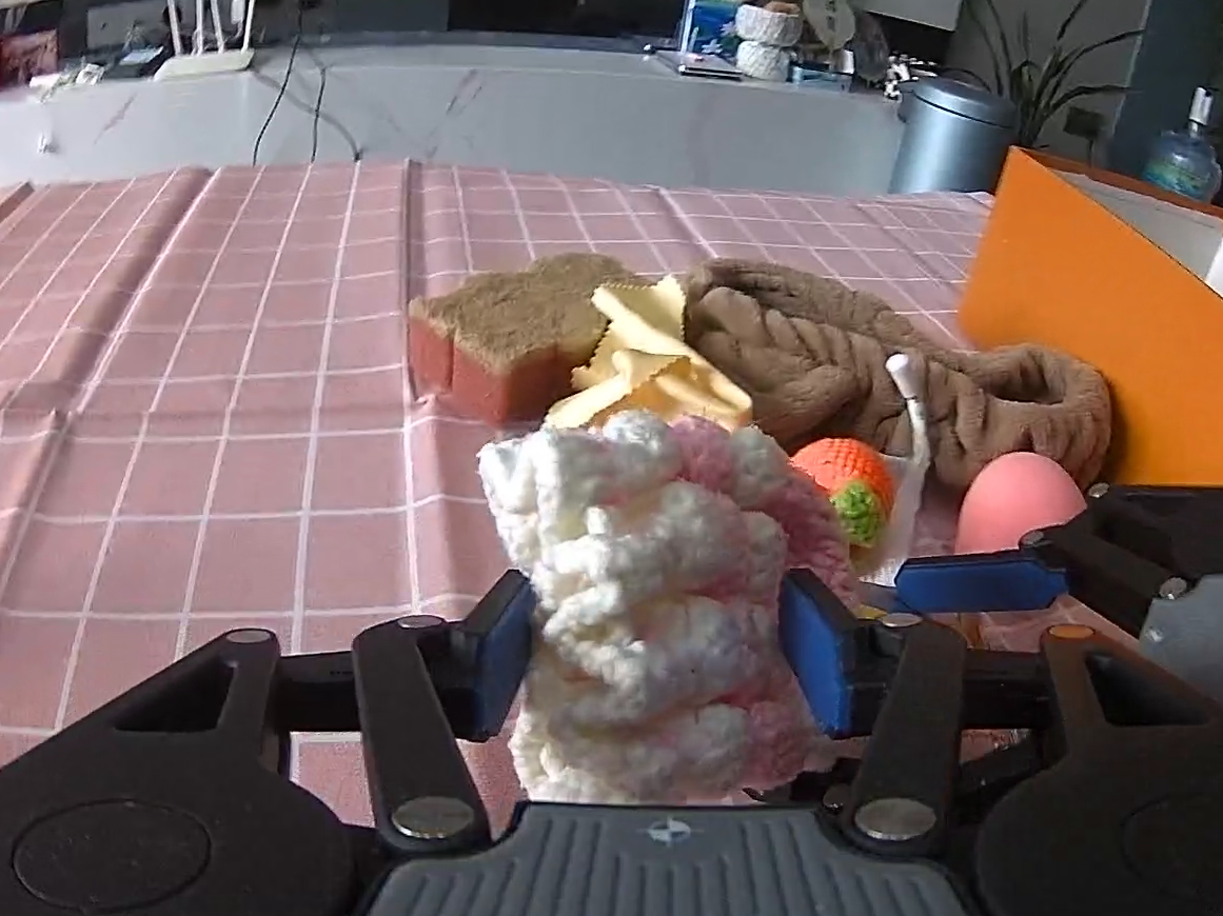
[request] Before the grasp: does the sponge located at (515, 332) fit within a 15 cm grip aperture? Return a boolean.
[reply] True
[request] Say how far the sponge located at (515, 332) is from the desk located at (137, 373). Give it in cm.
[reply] 18.6 cm
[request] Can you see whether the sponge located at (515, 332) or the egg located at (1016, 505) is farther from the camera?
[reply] The sponge
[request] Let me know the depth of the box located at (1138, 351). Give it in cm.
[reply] 30.3 cm
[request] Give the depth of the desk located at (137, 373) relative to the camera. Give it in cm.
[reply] 30.5 cm
